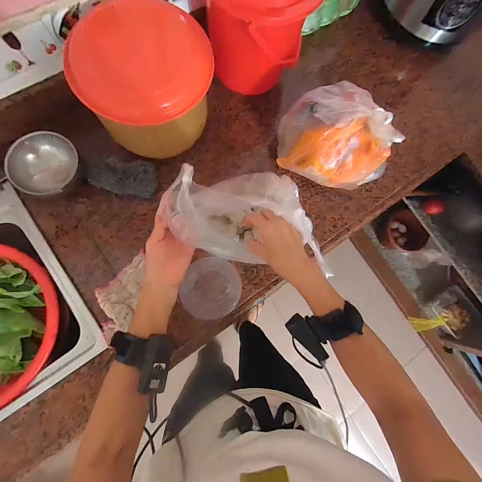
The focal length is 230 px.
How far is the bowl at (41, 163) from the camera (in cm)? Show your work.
Endpoints: (4, 163), (79, 163)
Physical span ≈ 14.8 cm
Apparent span = 79 − 4 = 75 px
Distance = focal length × physical span ÷ apparent span = 230 × 14.8 ÷ 75 = 45.4 cm
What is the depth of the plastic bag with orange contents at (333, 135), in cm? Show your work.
Endpoints: (277, 136), (405, 136)
Physical span ≈ 25.8 cm
Apparent span = 405 − 277 = 128 px
Distance = focal length × physical span ÷ apparent span = 230 × 25.8 ÷ 128 = 46.4 cm
